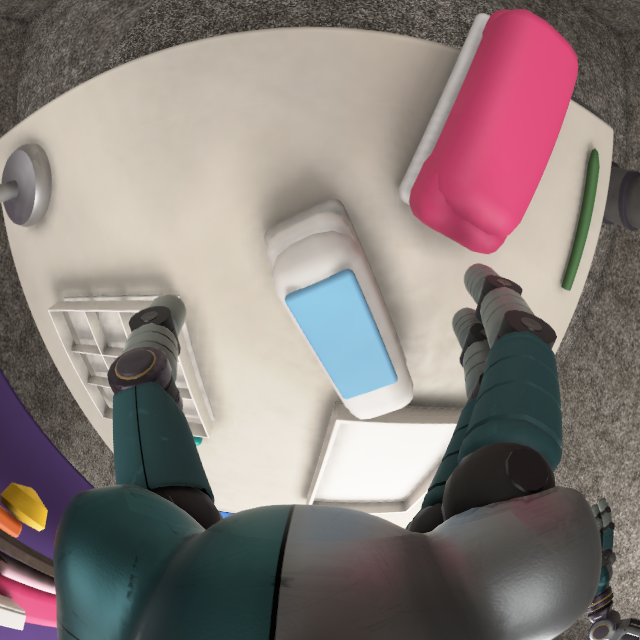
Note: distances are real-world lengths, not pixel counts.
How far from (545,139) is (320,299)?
0.223 meters

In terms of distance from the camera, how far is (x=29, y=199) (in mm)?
203

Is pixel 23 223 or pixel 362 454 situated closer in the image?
pixel 23 223

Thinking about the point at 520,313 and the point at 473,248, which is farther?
the point at 473,248

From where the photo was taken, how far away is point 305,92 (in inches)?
7.96

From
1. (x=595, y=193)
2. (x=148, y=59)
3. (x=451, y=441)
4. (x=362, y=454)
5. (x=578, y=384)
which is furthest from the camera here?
(x=578, y=384)

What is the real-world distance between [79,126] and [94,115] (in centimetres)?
2.8

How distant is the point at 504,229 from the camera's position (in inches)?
7.01

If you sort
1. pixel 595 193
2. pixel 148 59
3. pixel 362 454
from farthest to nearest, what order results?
pixel 362 454, pixel 595 193, pixel 148 59

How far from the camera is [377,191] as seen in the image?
25.3 centimetres

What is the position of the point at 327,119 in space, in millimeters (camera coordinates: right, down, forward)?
(7, -187, 217)

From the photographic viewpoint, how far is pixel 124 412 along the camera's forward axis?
0.093 metres

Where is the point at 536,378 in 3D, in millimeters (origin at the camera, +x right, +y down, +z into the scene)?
(68, 18, 69)

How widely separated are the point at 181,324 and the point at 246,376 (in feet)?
0.658

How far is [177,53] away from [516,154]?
0.325 metres

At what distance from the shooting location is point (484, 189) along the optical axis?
159 millimetres

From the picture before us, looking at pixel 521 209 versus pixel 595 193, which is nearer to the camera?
pixel 521 209

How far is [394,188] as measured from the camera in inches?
9.87

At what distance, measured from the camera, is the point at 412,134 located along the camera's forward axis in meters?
0.221

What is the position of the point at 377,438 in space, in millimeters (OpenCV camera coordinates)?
(97, 201, 442)

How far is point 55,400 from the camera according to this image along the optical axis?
113.9 centimetres

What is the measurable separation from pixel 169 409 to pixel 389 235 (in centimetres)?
25.3

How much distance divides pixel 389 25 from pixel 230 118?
94.6cm
